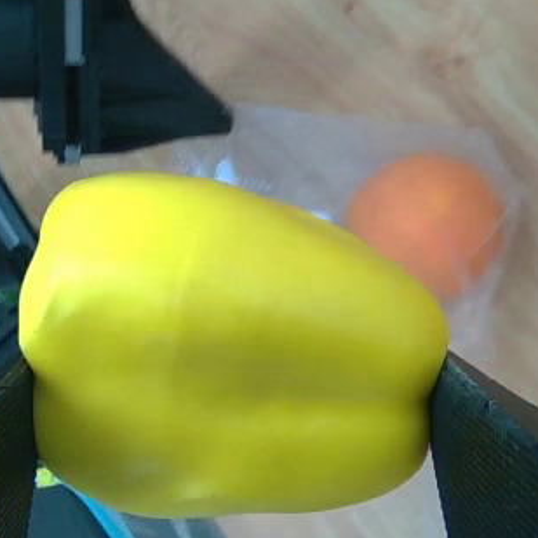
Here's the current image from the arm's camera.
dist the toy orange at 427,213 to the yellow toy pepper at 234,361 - 23.9cm.
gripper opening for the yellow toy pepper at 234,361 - 7.7cm.
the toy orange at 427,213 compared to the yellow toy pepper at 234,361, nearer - The yellow toy pepper.
